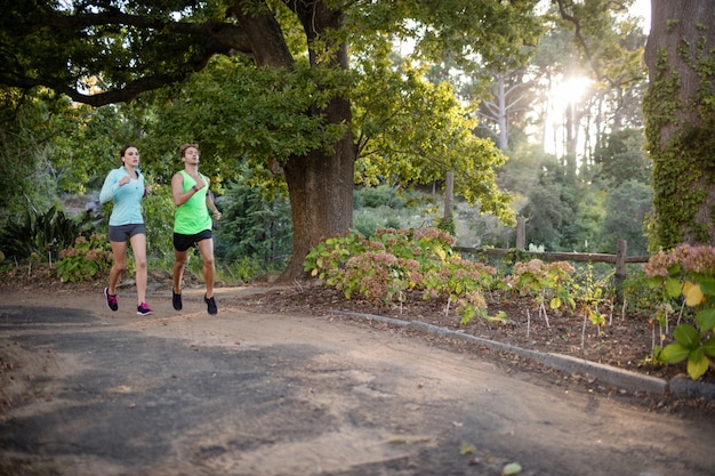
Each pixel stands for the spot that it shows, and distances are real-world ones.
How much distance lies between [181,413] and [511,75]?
46897mm

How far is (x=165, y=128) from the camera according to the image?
11.1m

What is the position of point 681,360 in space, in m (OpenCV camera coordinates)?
(2.58, 0.98, 5.05)

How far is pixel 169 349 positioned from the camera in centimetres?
600

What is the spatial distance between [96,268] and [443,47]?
27.5 ft

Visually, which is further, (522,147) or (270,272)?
(522,147)

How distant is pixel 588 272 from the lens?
1090cm

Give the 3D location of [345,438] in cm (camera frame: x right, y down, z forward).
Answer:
(-7, 119, 374)

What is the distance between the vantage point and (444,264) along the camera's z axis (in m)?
9.26

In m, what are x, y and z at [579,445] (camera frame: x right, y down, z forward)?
(1.36, 1.28, 3.89)

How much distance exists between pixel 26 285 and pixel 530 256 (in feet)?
33.2

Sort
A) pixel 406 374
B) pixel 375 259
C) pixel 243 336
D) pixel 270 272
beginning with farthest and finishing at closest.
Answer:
pixel 270 272, pixel 375 259, pixel 243 336, pixel 406 374

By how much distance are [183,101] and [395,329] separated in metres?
7.03

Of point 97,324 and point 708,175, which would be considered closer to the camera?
point 97,324

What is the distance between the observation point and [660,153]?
414 inches

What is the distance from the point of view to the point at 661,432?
14.0 feet

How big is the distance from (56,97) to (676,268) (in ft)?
50.0

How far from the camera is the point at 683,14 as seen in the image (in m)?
10.4

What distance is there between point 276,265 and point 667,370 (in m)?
16.9

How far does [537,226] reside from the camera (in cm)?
2741

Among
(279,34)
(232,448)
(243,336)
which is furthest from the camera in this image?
(279,34)

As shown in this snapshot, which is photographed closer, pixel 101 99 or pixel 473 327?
pixel 473 327

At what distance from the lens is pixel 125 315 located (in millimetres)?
8461
